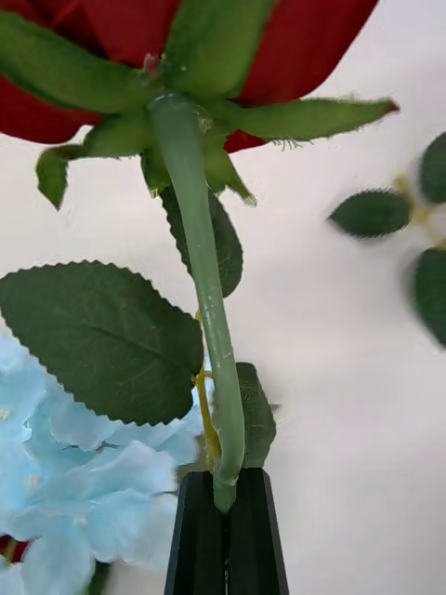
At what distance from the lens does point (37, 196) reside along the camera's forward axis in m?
0.251

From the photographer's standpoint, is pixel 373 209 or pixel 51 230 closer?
pixel 373 209

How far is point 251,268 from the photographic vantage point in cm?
22.6

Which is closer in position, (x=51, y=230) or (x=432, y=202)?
(x=432, y=202)

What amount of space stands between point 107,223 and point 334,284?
0.151m

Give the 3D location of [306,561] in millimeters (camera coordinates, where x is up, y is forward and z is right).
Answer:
(-152, 208, 51)

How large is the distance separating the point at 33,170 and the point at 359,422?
0.269 meters

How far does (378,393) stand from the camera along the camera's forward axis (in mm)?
210

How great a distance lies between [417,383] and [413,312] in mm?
40

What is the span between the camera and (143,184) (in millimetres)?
240

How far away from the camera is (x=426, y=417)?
20.5 centimetres

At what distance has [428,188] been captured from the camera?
207 mm

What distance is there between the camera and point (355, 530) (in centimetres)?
20.6

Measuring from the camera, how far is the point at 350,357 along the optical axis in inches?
8.40

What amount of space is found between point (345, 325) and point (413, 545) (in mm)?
127

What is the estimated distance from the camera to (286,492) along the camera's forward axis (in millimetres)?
213

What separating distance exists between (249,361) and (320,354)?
0.042 meters

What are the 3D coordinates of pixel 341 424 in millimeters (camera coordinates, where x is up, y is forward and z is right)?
(-73, 211, 72)

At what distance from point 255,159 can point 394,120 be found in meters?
0.086

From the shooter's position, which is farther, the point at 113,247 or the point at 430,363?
the point at 113,247

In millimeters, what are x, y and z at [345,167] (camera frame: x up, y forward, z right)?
(80, 222, 78)
